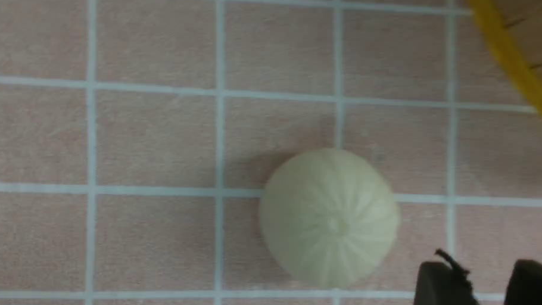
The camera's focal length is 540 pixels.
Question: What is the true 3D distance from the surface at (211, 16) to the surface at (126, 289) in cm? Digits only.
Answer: 11.1

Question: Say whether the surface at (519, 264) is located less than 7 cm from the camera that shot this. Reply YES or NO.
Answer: NO.

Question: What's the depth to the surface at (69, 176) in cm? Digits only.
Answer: 20.5

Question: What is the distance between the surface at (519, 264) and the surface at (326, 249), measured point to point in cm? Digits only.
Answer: 8.2

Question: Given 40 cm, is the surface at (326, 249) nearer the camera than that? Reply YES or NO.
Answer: YES.

